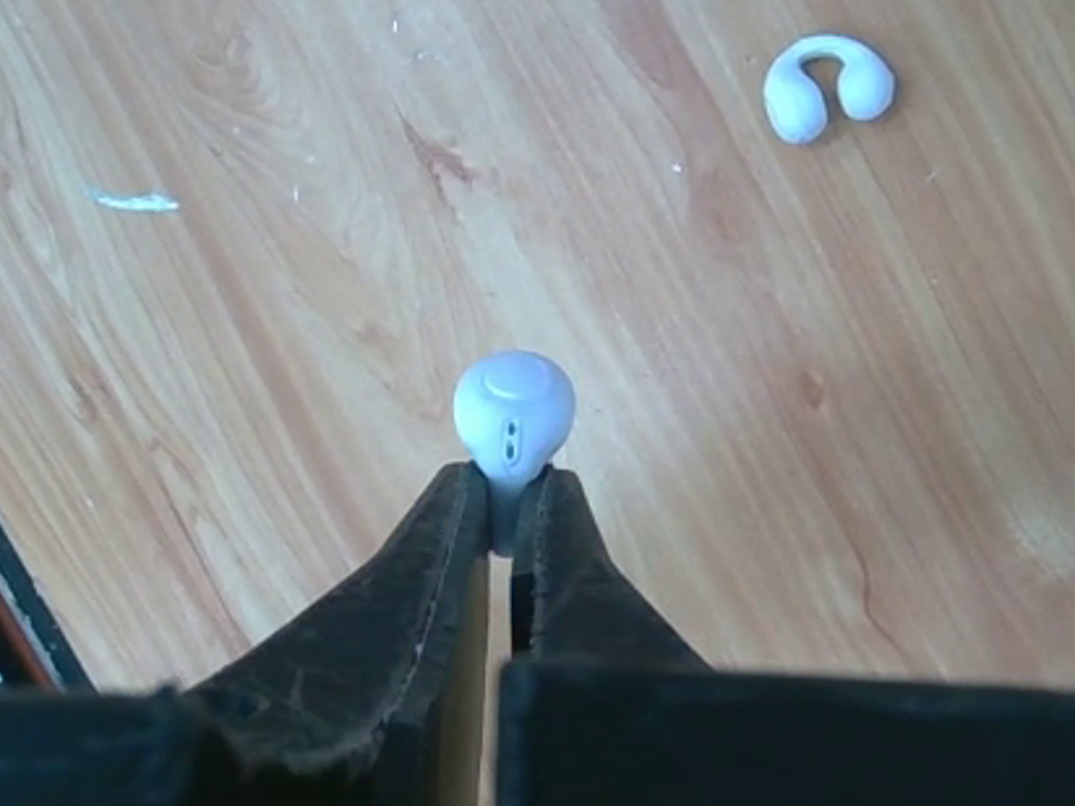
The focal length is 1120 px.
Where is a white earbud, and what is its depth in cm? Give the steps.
Pixel: (867, 79)
Edge pixels: (766, 103), (885, 62)
Size in pixels = √((885 - 766)² + (103 - 62)²) = 126 px
Real size ≈ 2.7 cm
Distance from the camera = focal length × real size / size in pixels = 1120 × 2.7 / 126 = 24.0 cm
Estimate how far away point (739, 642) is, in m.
0.30
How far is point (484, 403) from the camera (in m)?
0.14
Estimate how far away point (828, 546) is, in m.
0.28
